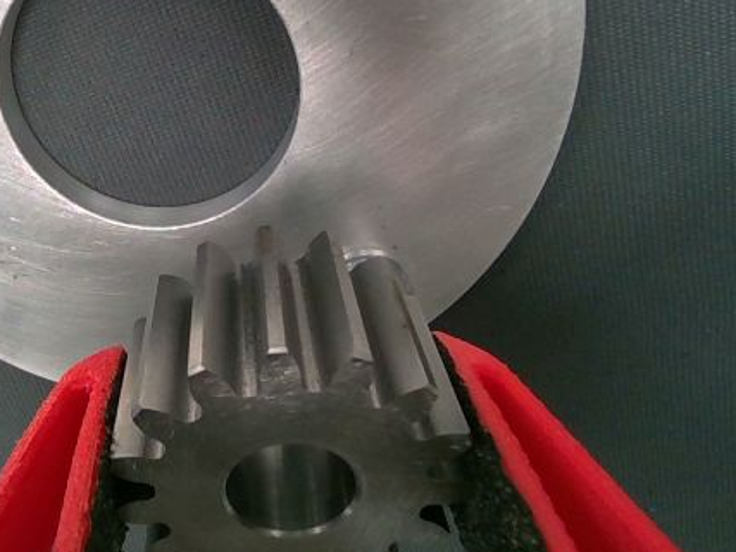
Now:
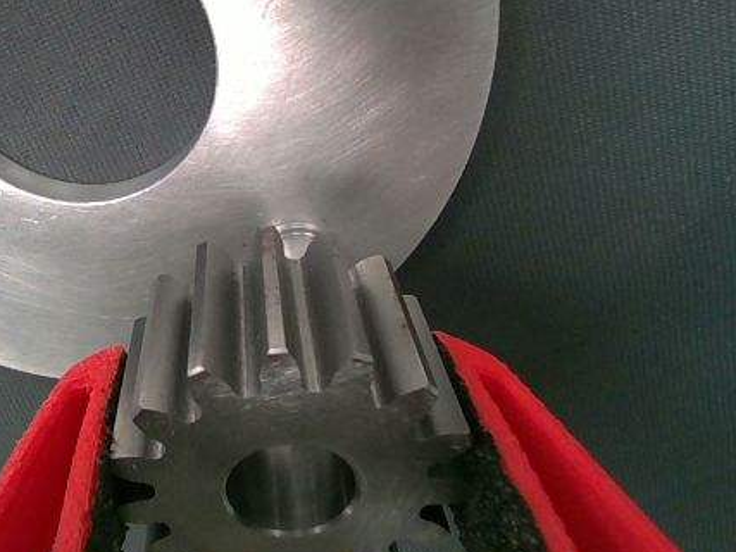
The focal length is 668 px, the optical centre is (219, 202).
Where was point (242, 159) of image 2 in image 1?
[318, 187]
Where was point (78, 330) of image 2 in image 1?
hidden
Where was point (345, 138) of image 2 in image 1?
[421, 169]
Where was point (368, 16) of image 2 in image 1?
[453, 53]
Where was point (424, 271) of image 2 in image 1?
[488, 298]
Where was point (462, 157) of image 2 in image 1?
[534, 190]
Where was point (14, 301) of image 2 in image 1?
[79, 321]
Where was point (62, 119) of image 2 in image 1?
[137, 144]
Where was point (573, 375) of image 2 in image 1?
[620, 396]
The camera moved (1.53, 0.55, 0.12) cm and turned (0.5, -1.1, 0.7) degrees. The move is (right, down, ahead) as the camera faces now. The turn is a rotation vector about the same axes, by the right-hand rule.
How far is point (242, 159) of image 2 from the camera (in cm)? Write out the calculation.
Match in image 1: (318, 187)
Lens distortion: small
Corrected for the turn = (318, 187) rotated by (-0.5, 1.1, -0.7) degrees = (331, 192)
Disparity in x = 331 - 242 = 89 px
Pixels from centre = 331 - 219 = 112 px
Depth = (focal length × move right - pixels from centre × move ahead) / disparity = (668 × 1.53 - 112 × 0.12) / 89 = (1022.04 - 13.44) / 89 = 1008.6 / 89 = 11.3 cm
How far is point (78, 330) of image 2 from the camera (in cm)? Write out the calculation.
Match in image 1: hidden, so can't triangulate
Depth ≈ 13.2 cm
